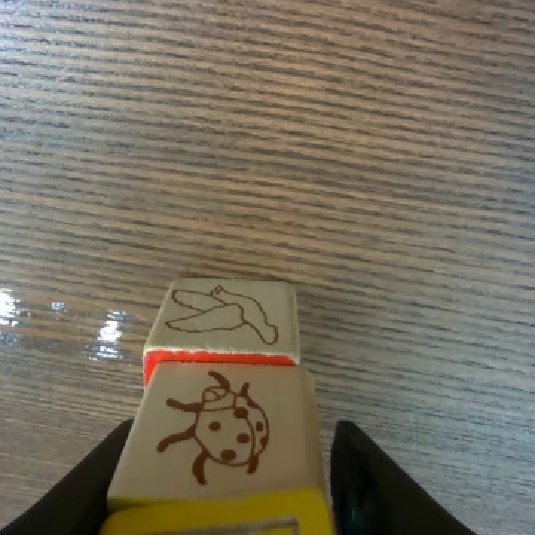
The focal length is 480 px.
If the picture were flipped upside down, would the ladybug drawing at (229, 430) be below the bird cube at (225, 321)? Answer: no
Taking the top-left corner as the origin, which would have the minimum y pixel coordinate, the ladybug drawing at (229, 430) or the bird cube at (225, 321)? Answer: the bird cube
